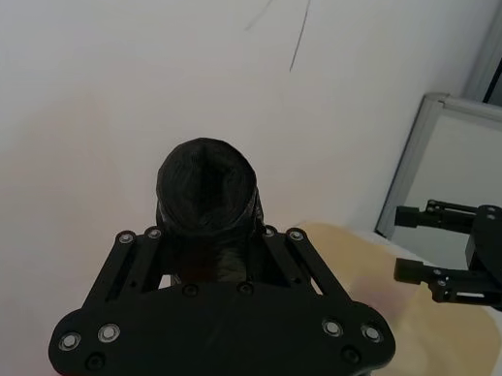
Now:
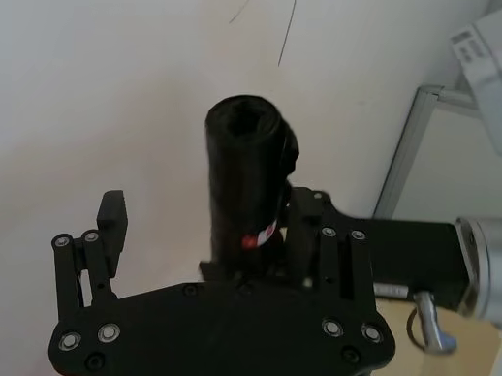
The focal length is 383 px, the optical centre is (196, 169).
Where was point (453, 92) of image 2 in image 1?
[458, 100]
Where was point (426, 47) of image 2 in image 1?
[433, 54]
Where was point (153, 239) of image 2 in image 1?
hidden
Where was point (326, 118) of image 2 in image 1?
[334, 122]
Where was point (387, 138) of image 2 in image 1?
[393, 142]
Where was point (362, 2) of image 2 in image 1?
[371, 11]
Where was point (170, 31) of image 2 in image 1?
[192, 36]
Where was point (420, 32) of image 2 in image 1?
[426, 40]
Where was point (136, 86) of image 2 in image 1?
[159, 87]
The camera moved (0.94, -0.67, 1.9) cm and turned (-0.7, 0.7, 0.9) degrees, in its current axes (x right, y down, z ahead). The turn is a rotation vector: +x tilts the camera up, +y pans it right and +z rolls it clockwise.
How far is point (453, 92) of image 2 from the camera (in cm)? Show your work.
In image 1: (458, 100)
Lens distortion: small
Without the rotation = (458, 100) rotated by (0.7, -0.7, -0.9) degrees = (451, 92)
Shift in x = 451 - 453 = -2 px, too small to triangulate
Depth: about 64.1 cm
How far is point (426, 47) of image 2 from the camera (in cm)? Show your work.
In image 1: (433, 54)
Lens distortion: small
Without the rotation = (433, 54) rotated by (0.7, -0.7, -0.9) degrees = (426, 46)
Shift in y = 46 - 47 = -1 px, too small to triangulate
Depth: about 60.1 cm
